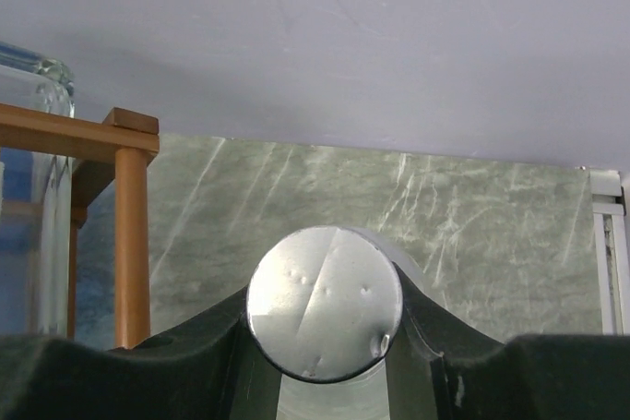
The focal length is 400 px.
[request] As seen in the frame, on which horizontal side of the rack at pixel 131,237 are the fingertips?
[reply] right
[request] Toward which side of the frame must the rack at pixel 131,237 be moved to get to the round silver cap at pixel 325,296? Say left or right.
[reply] right
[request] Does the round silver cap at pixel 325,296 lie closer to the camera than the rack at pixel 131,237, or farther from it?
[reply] closer
